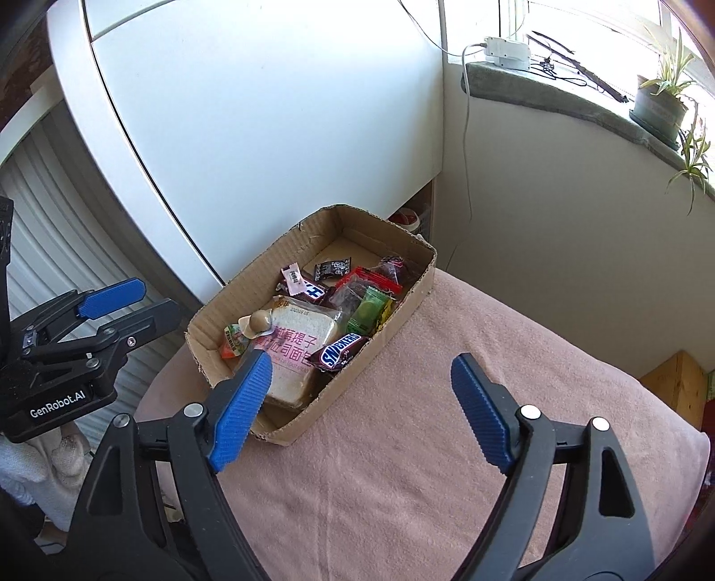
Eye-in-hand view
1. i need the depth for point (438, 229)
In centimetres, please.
approx. 84.9 centimetres
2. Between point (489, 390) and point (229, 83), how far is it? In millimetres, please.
approx. 344 millimetres
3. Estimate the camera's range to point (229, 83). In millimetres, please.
approx. 219 millimetres
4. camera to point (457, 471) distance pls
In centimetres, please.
approx. 20.2 centimetres
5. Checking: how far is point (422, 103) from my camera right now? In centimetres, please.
approx. 48.9 centimetres
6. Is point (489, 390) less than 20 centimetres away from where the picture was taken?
yes
